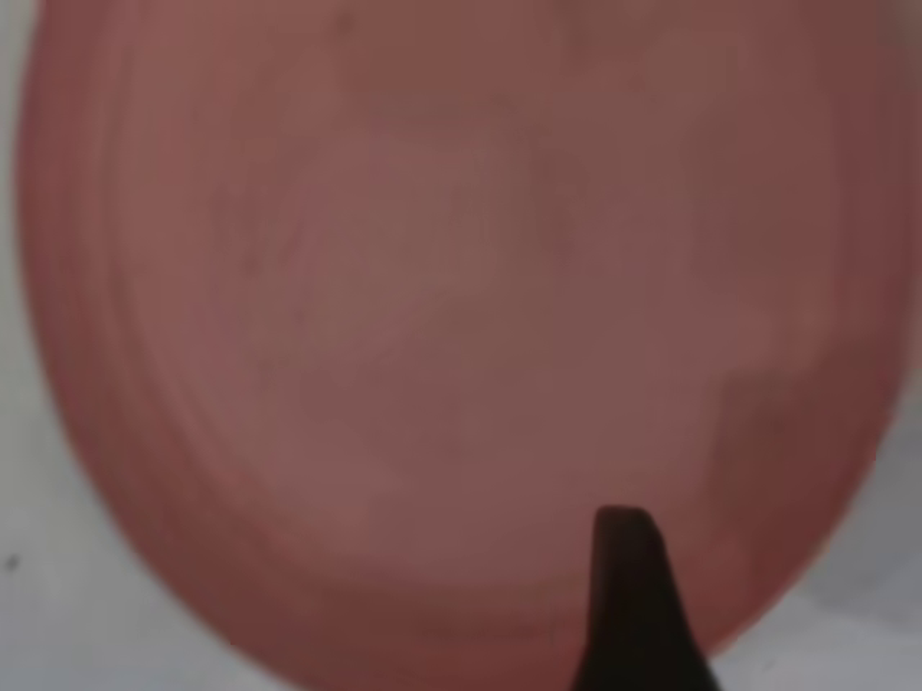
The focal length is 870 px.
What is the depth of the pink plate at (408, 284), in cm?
20.6
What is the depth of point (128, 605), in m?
0.281
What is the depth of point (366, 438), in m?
0.216
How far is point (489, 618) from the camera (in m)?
0.207
